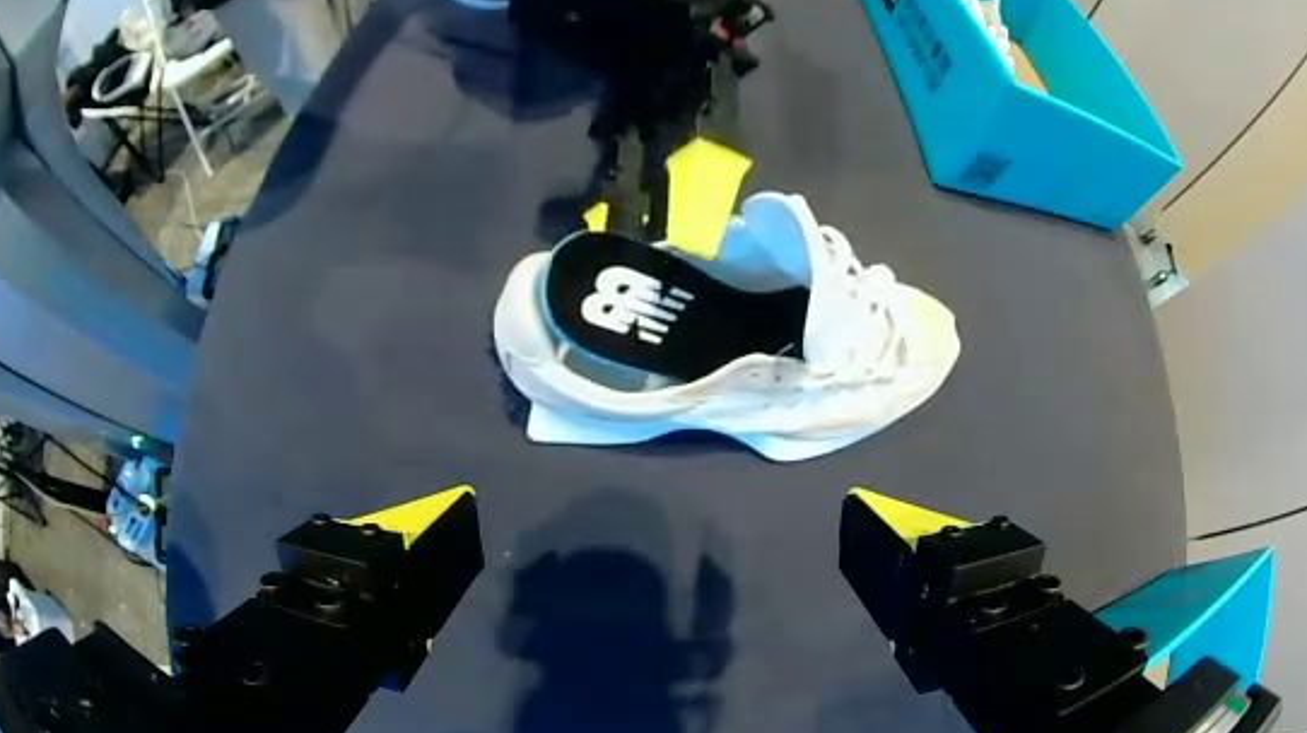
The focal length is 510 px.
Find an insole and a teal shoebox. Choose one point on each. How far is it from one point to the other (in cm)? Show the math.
Insole: at (625, 300), depth ~ 23.2 cm
Teal shoebox: at (1076, 148), depth ~ 33.3 cm
Gap in the image plane ~ 42.2 cm
Depth gap = 33.3 - 23.2 = 10.1 cm
Total distance = sqrt(gap in the image plane**2 + depth gap**2) = sqrt(42.2**2 + 10.1**2) = 43.4 cm
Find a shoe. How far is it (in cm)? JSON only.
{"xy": [777, 346], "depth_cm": 23.3}
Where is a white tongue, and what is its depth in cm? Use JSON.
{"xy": [782, 225], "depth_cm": 20.4}
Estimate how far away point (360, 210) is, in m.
0.36
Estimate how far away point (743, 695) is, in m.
0.24
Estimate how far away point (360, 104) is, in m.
0.41
